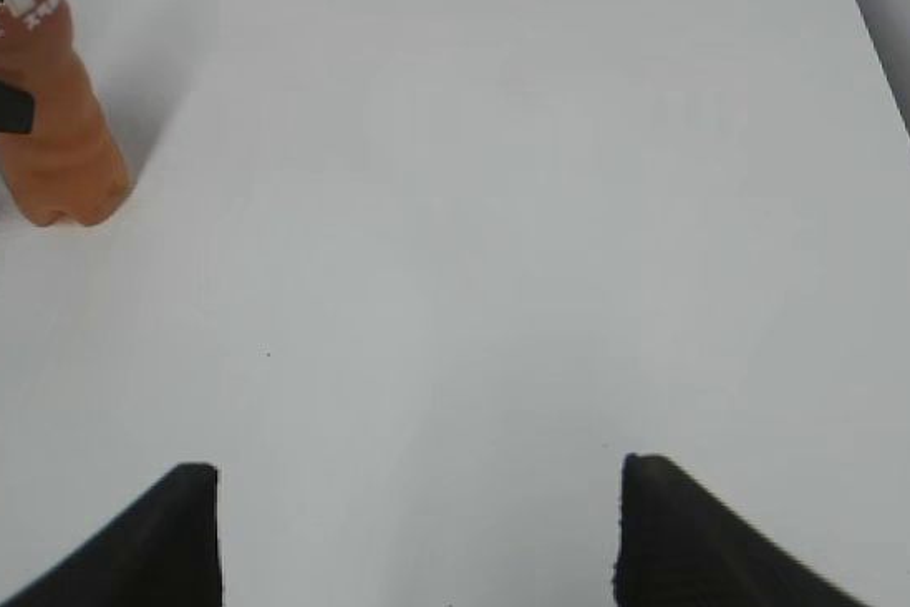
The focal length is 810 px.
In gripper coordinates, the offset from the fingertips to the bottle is 16.1 cm to the left, 5.4 cm up and 25.5 cm forward.
